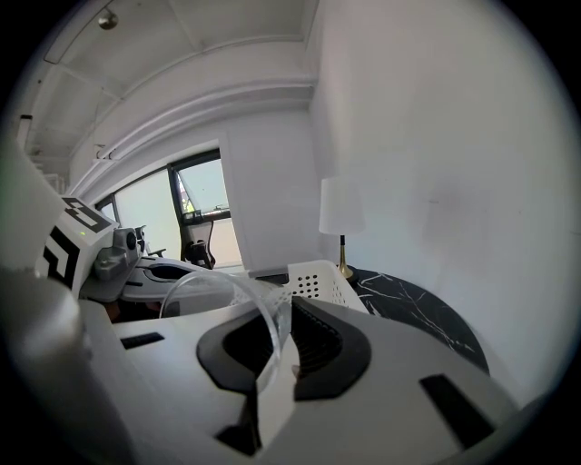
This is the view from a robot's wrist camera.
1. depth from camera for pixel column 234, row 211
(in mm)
Looks like 1477 millimeters.
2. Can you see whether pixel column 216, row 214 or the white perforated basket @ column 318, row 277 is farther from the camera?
Pixel column 216, row 214 is further.
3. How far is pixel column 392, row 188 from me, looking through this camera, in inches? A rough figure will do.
Its depth is about 18 inches.
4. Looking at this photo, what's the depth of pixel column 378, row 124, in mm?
That's 433 millimeters.
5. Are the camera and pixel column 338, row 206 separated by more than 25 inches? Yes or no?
no
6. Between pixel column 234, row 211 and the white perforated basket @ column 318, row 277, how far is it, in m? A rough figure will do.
Just about 1.43 meters.
